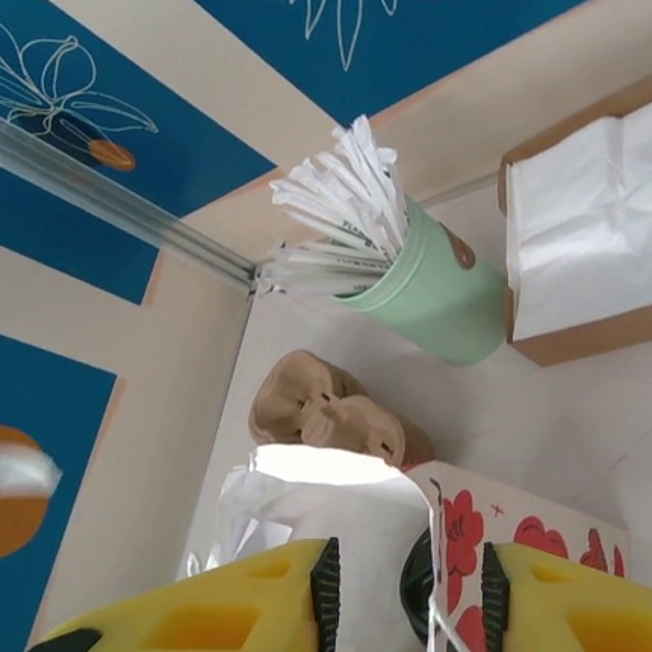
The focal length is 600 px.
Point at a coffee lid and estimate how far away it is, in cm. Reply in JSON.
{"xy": [413, 586], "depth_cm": 38.2}
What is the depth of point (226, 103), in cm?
64.6
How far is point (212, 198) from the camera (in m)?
0.832
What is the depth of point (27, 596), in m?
0.724
